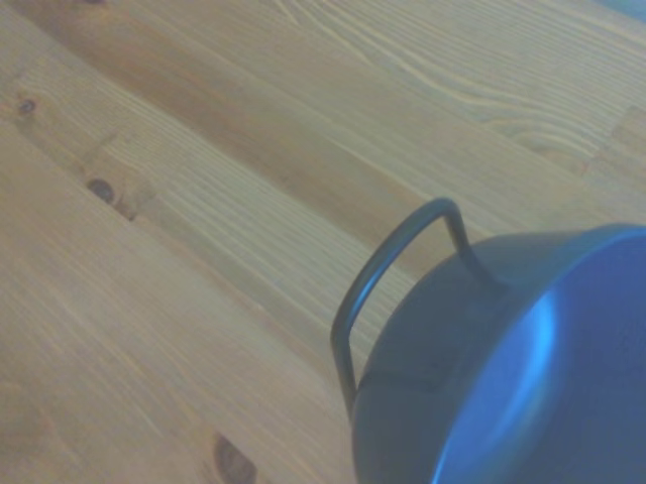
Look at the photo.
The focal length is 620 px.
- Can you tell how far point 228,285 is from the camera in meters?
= 0.295
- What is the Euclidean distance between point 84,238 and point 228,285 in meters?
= 0.084
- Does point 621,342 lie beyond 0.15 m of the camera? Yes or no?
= Yes
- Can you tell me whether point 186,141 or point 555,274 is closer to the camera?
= point 555,274
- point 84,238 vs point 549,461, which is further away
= point 84,238
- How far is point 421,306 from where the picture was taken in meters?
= 0.173
